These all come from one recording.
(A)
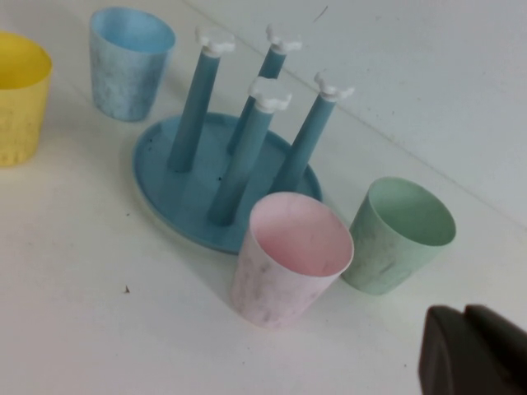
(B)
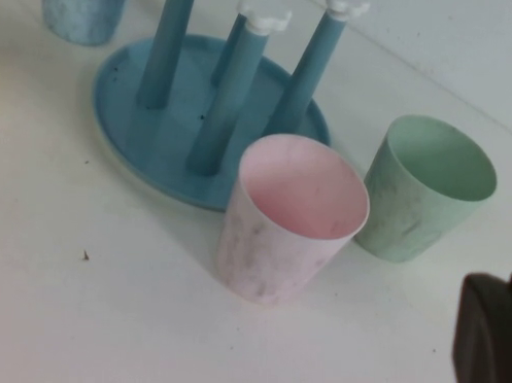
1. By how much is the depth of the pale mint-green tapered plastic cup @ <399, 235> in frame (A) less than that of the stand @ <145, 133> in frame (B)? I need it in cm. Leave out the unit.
7.2
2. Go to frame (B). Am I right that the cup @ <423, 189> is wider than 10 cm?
no
